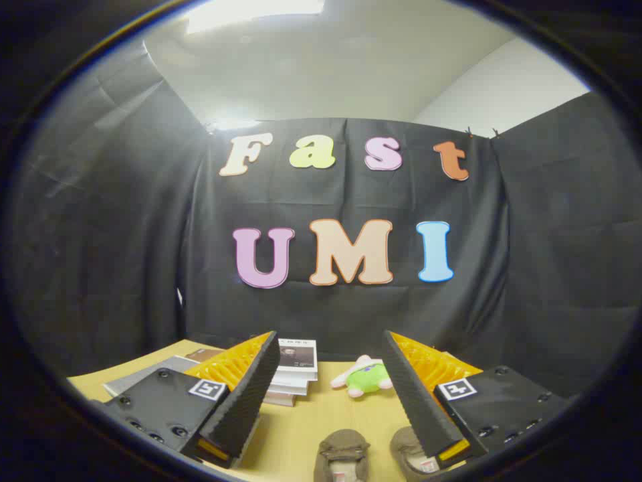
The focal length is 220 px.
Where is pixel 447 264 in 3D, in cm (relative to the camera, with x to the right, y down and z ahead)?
(58.5, 12.3, 89.2)

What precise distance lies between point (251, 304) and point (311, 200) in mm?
642

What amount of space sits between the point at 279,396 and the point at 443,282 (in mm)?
855

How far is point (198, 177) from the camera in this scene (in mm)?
1104

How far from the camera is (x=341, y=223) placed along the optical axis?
1.001 metres

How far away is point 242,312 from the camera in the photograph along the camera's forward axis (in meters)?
0.976

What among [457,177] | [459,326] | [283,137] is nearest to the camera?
[459,326]

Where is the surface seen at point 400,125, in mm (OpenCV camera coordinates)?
(455, -796, 1074)

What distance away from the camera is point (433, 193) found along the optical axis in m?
0.971

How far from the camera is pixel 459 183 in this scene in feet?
3.168

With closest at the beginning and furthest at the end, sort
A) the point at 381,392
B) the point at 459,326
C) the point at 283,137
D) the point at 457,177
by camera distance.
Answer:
the point at 381,392, the point at 459,326, the point at 457,177, the point at 283,137

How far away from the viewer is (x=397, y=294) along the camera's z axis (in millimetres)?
909

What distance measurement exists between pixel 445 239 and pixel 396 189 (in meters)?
0.367

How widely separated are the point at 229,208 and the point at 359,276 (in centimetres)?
76.3

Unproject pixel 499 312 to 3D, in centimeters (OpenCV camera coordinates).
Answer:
(90.0, 41.3, 77.8)

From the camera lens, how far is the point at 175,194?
951mm

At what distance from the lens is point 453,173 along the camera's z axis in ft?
3.199

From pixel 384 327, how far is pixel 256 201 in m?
0.924

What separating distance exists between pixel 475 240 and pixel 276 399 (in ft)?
3.580

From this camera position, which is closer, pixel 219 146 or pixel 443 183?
pixel 443 183

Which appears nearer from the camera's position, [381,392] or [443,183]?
[381,392]

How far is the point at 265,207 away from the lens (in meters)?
1.052
